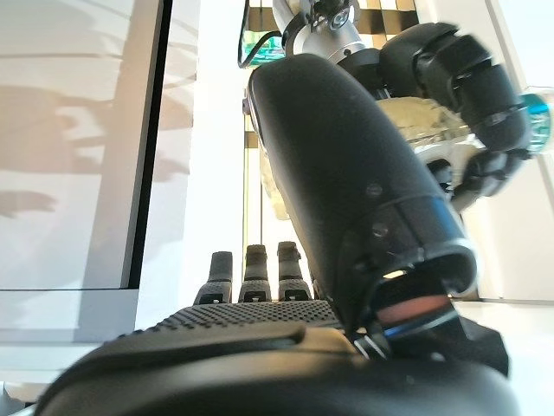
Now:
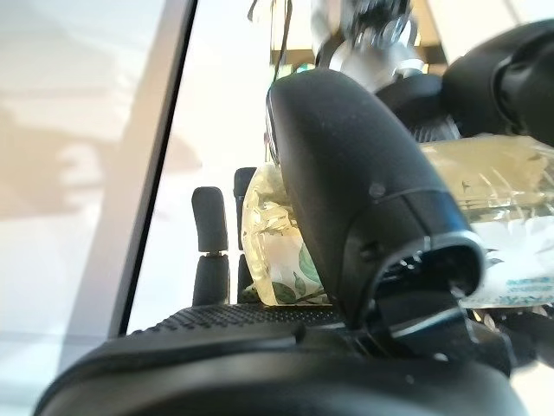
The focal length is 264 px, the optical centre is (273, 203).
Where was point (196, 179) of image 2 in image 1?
[189, 135]
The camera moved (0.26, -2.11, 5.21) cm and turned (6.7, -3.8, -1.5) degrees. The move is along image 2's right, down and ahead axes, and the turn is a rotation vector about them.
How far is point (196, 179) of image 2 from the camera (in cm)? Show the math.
Match in image 1: (189, 135)
Lens distortion: small
Corrected for the turn = (189, 135) rotated by (-6.7, 3.8, 1.5) degrees = (211, 166)
Parallax in x = 211 - 196 = 15 px
Pixels from centre = 211 - 273 = -62 px
Depth = (focal length * move right - pixels from centre * move ahead) / parallax = (264 * 0.26 - (-62) * 5.21) / 15 = (68.64 - (-323.02)) / 15 = 391.66 / 15 = 26.1 cm
